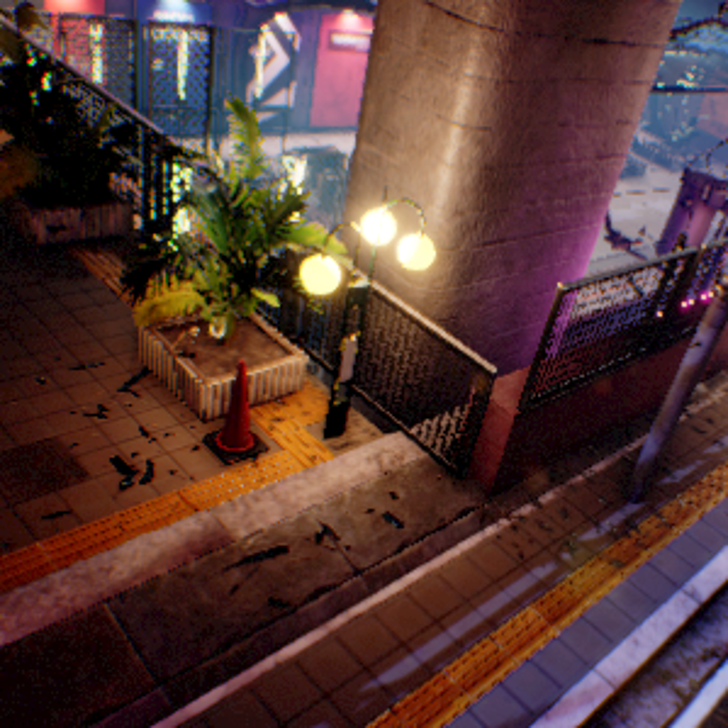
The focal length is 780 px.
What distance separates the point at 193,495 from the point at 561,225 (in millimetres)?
4865

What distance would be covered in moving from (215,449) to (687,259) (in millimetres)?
4613

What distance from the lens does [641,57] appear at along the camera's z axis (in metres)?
7.86

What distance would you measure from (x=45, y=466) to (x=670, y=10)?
7164 millimetres

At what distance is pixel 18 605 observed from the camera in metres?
5.24

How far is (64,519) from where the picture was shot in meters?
5.97

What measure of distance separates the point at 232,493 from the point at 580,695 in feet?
10.2

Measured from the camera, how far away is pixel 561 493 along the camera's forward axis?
728 cm

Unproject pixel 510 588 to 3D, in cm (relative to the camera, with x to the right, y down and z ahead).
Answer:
(122, 185, 616)

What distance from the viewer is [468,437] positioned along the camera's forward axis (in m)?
6.60

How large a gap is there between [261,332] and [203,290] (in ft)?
2.65

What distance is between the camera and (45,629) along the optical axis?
202 inches

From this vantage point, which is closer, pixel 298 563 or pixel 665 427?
pixel 298 563

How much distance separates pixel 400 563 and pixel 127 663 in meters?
2.10

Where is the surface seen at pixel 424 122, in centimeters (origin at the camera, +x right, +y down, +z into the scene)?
(60, -211, 712)

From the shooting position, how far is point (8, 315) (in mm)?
8039

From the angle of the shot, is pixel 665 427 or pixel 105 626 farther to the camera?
pixel 665 427

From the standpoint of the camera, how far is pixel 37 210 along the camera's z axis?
8.92 m

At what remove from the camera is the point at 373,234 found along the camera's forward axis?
6.45 meters

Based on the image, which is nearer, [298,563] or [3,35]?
[298,563]

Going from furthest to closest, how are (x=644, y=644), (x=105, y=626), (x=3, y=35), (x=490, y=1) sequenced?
(x=3, y=35) → (x=490, y=1) → (x=644, y=644) → (x=105, y=626)

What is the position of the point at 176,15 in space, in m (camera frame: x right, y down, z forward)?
(-5.72, -11.17, 27.87)

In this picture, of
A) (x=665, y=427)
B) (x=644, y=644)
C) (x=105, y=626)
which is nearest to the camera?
(x=105, y=626)
